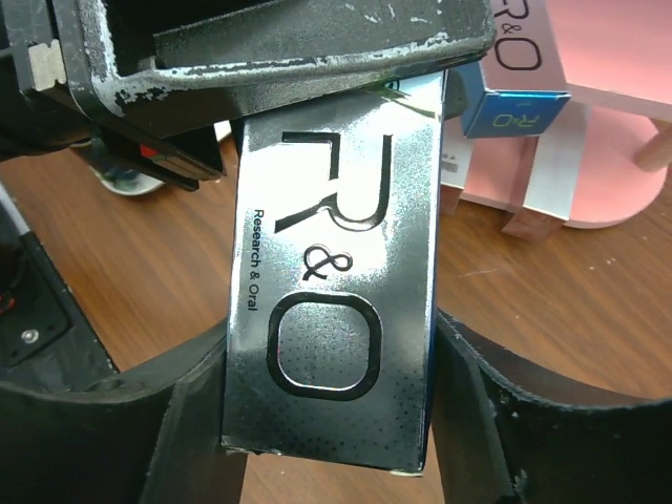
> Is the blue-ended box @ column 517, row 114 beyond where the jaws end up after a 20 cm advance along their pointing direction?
No.
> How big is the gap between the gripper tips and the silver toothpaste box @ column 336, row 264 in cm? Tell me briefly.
The silver toothpaste box @ column 336, row 264 sits 5.7 cm from the gripper's fingertips.
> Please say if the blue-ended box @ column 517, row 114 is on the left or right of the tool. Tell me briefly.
Measured against the claw, the blue-ended box @ column 517, row 114 lies right.
